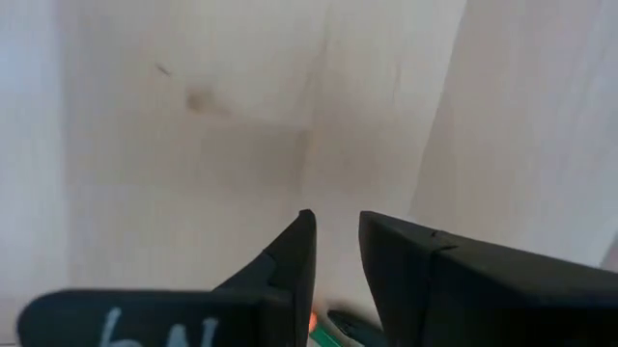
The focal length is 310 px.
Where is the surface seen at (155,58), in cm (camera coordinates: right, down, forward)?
(-5.5, -4.1, 11.3)

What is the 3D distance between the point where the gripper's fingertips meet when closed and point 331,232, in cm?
2.7

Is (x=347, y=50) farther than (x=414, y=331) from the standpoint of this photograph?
Yes

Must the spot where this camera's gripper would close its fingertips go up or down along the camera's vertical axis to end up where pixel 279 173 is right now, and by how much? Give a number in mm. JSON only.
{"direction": "up", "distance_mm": 18}

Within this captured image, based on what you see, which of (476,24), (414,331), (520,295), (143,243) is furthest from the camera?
(143,243)

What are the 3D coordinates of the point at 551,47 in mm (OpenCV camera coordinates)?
(89, -46, 115)

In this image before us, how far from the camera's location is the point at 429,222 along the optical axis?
0.135 m

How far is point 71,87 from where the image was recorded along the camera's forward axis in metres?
0.115

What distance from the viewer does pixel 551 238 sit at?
140 mm

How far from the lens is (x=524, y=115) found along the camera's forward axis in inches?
4.82

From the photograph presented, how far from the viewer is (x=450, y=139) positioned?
0.125m

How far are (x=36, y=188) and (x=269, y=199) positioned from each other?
0.094 m

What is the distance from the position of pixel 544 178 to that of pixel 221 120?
0.133 metres

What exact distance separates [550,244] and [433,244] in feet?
0.363

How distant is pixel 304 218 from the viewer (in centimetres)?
9.9

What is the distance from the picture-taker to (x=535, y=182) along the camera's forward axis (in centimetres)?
13.1

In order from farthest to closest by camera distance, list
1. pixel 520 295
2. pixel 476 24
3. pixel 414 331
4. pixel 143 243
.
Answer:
pixel 143 243, pixel 476 24, pixel 414 331, pixel 520 295

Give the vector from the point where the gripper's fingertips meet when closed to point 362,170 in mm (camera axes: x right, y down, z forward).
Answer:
(11, -19, 18)

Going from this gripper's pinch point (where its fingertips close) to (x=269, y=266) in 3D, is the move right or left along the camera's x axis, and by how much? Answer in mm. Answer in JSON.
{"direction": "left", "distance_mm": 19}

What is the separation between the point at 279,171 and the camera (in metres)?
0.127

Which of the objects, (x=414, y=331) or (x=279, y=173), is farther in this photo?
(x=279, y=173)

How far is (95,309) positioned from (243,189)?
0.308 feet

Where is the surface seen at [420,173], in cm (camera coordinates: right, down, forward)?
(4.5, 0.0, 12.9)

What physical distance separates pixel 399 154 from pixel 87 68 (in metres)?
0.120

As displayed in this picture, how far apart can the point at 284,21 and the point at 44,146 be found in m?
0.103

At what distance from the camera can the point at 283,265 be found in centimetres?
6.8

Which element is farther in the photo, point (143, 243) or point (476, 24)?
point (143, 243)
